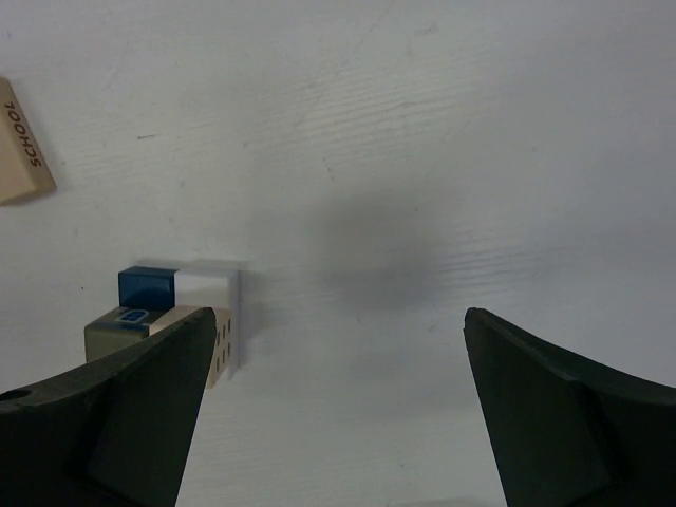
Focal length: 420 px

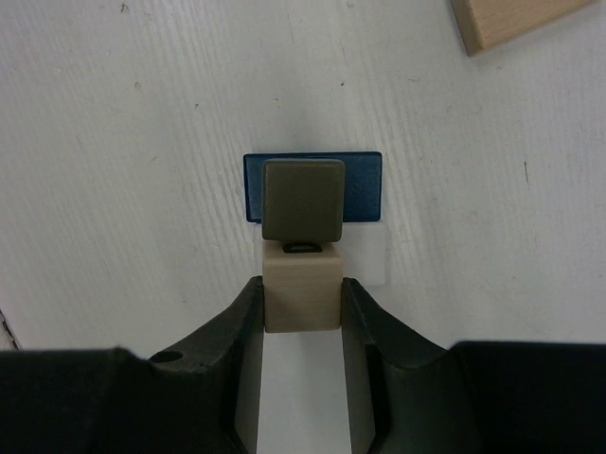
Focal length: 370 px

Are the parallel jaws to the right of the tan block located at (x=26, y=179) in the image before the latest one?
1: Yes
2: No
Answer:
1
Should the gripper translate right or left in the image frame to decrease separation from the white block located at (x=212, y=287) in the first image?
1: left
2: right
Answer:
1
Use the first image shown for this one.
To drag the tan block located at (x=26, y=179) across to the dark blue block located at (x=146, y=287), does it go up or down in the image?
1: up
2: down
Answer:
2
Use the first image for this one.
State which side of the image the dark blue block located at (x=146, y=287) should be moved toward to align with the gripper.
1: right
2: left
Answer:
1
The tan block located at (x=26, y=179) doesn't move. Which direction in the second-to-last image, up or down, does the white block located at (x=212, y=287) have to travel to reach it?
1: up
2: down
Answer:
1
